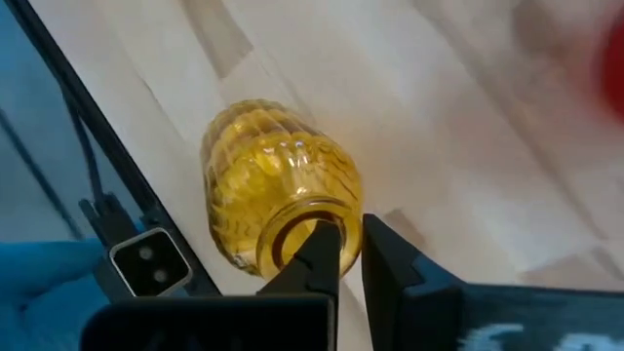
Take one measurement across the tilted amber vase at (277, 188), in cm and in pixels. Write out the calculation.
Physical size ≈ 5.7 cm
Edges: (205, 192), (361, 184)
Size in the image = sqrt((361 - 205)^2 + (192 - 184)^2) = 156 px
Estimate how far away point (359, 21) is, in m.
0.170
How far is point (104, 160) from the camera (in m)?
0.250
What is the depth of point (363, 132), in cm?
18.1
